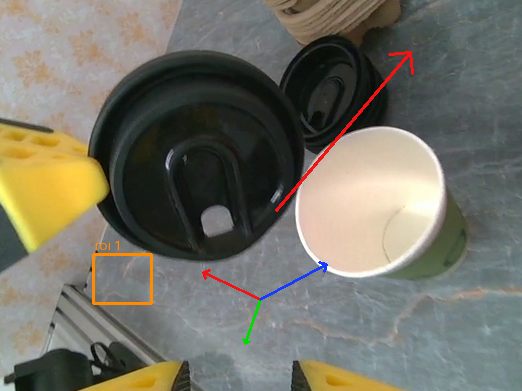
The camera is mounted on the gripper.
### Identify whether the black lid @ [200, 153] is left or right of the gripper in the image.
Left.

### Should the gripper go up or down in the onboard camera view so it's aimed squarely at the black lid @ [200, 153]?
Up.

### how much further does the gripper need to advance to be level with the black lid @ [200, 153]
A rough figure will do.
About 3in.

